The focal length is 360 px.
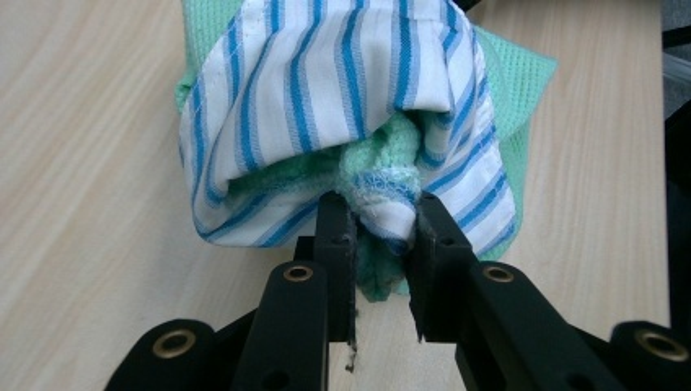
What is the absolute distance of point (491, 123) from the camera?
0.356ft

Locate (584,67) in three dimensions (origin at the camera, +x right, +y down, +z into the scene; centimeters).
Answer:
(15.6, -8.4, 22.9)

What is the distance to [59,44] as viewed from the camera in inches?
7.35

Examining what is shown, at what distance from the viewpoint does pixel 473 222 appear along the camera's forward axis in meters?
0.109

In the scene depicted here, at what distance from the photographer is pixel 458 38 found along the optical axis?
94 mm

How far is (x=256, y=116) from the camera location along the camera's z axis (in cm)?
8.8

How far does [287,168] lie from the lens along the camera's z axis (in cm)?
10.3

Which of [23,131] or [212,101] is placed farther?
[23,131]

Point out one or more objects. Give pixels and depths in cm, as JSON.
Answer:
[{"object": "striped cloth", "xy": [343, 98], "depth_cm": 8.5}, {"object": "green cloth", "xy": [523, 90], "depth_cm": 13.1}]

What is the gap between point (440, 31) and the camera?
9.2 centimetres

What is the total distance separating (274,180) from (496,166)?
6.7 cm

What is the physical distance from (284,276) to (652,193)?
9.17 inches

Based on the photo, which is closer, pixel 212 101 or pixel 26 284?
pixel 212 101

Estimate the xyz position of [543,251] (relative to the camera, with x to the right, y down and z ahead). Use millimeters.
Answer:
(102, 29, 182)

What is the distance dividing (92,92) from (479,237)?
0.197m

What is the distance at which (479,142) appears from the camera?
0.106 meters

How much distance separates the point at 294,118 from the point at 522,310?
0.063 metres

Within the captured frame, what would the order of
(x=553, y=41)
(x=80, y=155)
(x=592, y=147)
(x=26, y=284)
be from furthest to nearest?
1. (x=553, y=41)
2. (x=592, y=147)
3. (x=80, y=155)
4. (x=26, y=284)
